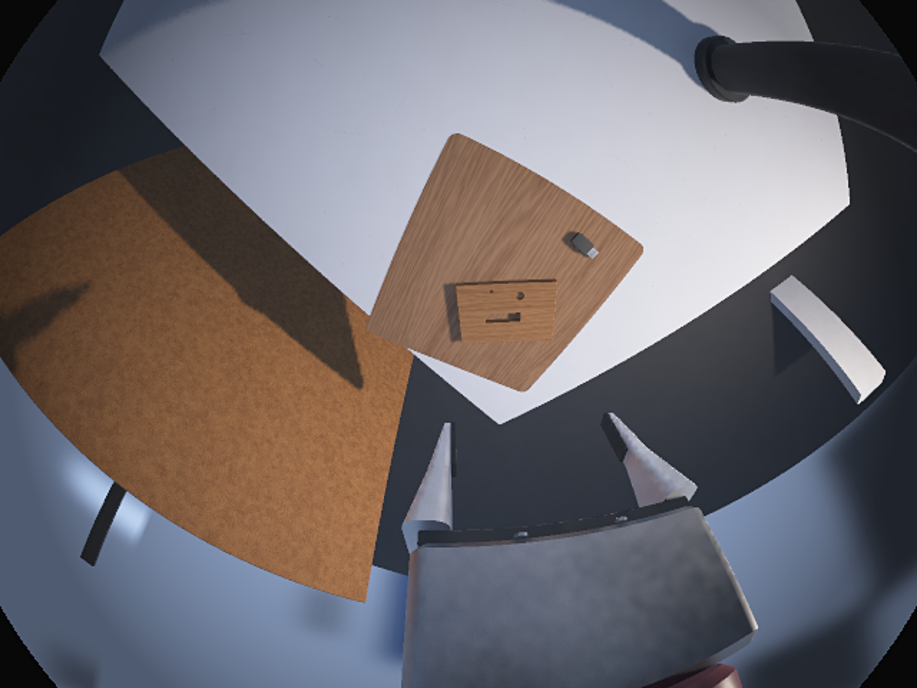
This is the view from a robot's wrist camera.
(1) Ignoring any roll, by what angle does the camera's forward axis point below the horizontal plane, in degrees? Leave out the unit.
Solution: 51
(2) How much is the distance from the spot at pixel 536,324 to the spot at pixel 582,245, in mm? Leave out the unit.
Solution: 131
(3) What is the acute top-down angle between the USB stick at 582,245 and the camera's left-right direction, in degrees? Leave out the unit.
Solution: 35
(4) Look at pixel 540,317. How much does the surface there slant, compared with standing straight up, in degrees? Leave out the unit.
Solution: 90
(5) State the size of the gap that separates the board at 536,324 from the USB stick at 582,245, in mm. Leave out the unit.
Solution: 51
